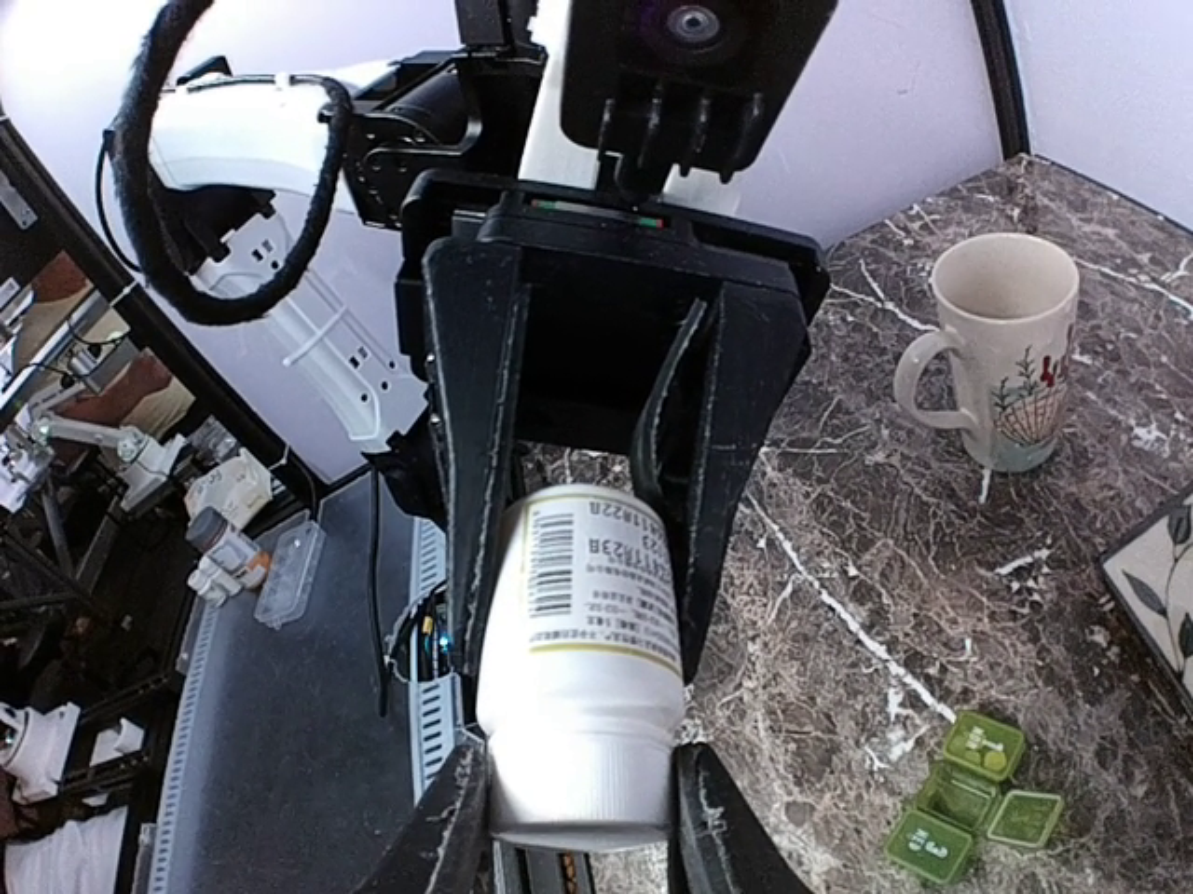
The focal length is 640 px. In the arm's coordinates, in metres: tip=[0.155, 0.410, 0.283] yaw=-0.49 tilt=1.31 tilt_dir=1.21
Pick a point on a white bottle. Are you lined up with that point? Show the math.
White bottle: at (578, 634)
Where the gripper would land, going straight down: (581, 772)
Gap right in the picture ~ 0.008 m
Gap up in the picture ~ 0.015 m
Picture right, in the arm's axes = (cos(yaw), sin(yaw)) = (cos(-0.49), sin(-0.49)) = (0.882, -0.471)
Picture up, in the arm's axes = (-sin(yaw), cos(yaw)) = (0.471, 0.882)
Move = gap right * picture right + gap up * picture up = 0.008 * (0.882, -0.471) + 0.015 * (0.471, 0.882) = (0.014, 0.009) m
New position = tip + move = (0.155, 0.410) + (0.014, 0.009) = (0.169, 0.419) m
Length of the move = sqrt(0.014**2 + 0.009**2) = 0.017 m
Lined up (within 0.02 m)? 0.017 < 0.02, so yes
